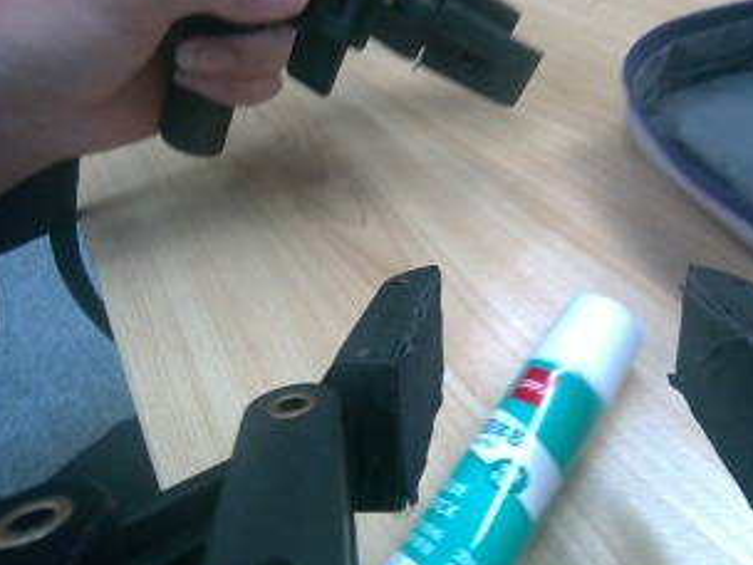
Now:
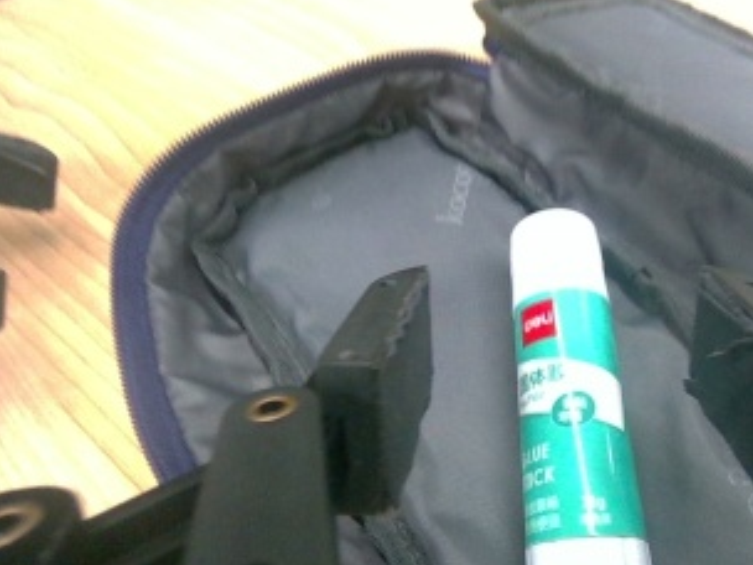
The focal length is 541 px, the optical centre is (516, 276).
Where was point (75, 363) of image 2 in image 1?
[524, 190]
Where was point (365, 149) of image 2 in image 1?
[741, 74]
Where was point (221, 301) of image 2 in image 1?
hidden
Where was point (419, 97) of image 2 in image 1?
out of view
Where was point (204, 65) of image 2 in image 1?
[563, 21]
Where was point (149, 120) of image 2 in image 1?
hidden
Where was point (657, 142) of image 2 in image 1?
out of view
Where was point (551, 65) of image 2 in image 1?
out of view
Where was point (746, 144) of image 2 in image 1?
out of view
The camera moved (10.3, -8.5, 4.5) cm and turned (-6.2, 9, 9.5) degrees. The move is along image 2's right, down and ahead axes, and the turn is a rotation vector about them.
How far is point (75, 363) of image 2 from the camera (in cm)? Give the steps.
Match in image 1: (524, 190)
Lens distortion: small
Corrected for the turn = (524, 190) rotated by (6.2, -9, -9.5) degrees = (418, 134)
Disparity in x = 418 - 75 = 343 px
Pixels from centre = 418 - 516 = -98 px
Depth = (focal length * move right - pixels from centre * move ahead) / disparity = (541 * 10.3 - (-98) * 4.5) / 343 = (5572.3 - (-441)) / 343 = 6013.3 / 343 = 17.5 cm
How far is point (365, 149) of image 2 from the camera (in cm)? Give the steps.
Match in image 1: (741, 74)
Lens distortion: small
Corrected for the turn = (741, 74) rotated by (6.2, -9, -9.5) degrees = (615, -12)
Disparity in x = 615 - 365 = 250 px
Pixels from centre = 615 - 516 = 99 px
Depth = (focal length * move right - pixels from centre * move ahead) / disparity = (541 * 10.3 - 99 * 4.5) / 250 = (5572.3 - 445.5) / 250 = 5126.8 / 250 = 20.5 cm
